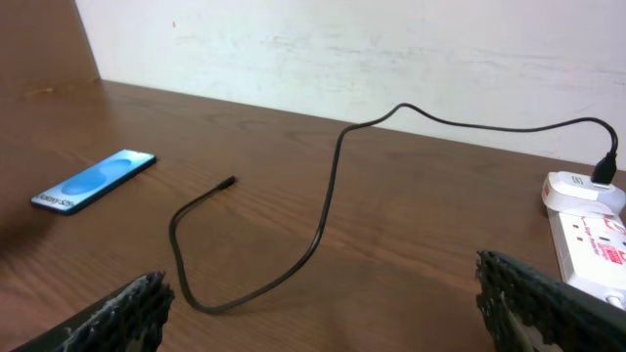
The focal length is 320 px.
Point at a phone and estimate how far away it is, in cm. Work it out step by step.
Position in the image: (76, 192)
Edge pixels: (47, 208), (149, 154)
Size in the image = sqrt((149 - 47)^2 + (208 - 154)^2) = 115 px
Actual size: about 15.4 cm
Depth = focal length * actual size / size in the image = 320 * 15.4 / 115 = 42.9 cm
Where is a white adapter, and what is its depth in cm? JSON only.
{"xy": [583, 203], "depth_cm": 34.8}
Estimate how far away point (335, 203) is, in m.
0.418
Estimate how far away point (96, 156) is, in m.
0.527
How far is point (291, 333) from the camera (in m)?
0.263
